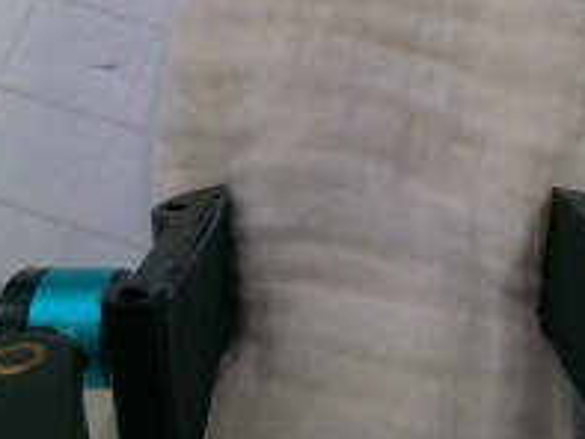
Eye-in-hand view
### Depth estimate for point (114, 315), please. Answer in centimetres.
6.6 centimeters

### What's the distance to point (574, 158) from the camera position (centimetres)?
9.4 centimeters

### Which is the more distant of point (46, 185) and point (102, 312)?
Point (46, 185)

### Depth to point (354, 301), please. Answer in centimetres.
9.0 centimeters

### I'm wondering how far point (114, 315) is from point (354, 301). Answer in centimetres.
3.6 centimeters

